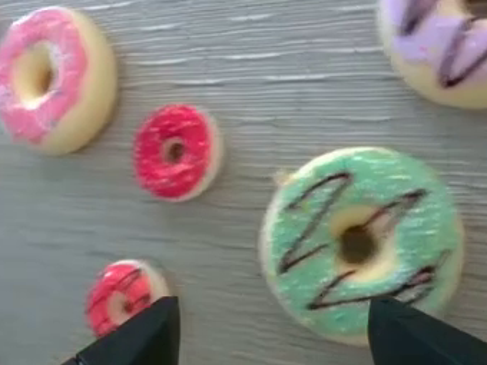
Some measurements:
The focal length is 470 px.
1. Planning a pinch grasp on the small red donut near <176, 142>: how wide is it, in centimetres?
4.9
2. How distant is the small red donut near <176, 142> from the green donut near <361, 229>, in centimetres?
10.6
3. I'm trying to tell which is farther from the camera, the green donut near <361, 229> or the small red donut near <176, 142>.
small red donut
